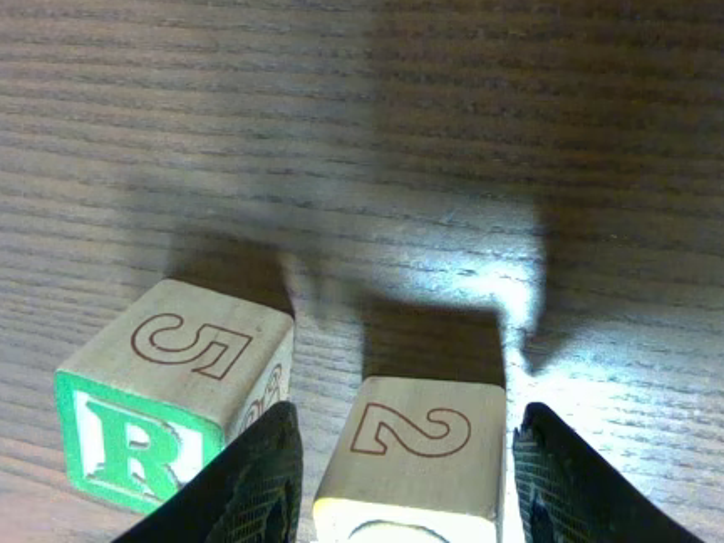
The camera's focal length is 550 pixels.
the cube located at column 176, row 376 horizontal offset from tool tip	left: 3.6 cm
